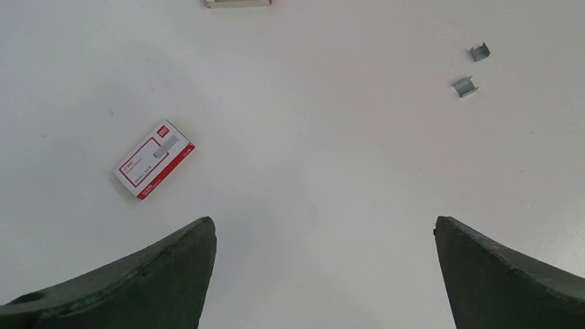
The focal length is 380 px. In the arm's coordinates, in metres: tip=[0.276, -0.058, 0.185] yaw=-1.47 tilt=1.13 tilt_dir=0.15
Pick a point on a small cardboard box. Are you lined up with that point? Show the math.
Small cardboard box: pixel (164, 148)
Going straight down, the gripper lands at: (350, 253)
Error right in the image ≈ -0.167 m
Error up in the image ≈ 0.095 m
Image right, in the arm's axes = (cos(yaw), sin(yaw)) = (cos(-1.47), sin(-1.47)) = (0.101, -0.995)
Image up, in the arm's axes = (-sin(yaw), cos(yaw)) = (0.995, 0.101)
Move = error right × image right + error up × image up = -0.167 × (0.101, -0.995) + 0.095 × (0.995, 0.101) = (0.078, 0.176) m
Goal = tip + move = (0.276, -0.058) + (0.078, 0.176) = (0.354, 0.118) m
Distance to move = √(0.078² + 0.176²) = 0.193 m
Lined up (within 0.02 m)? 0.193 ≥ 0.02, so no
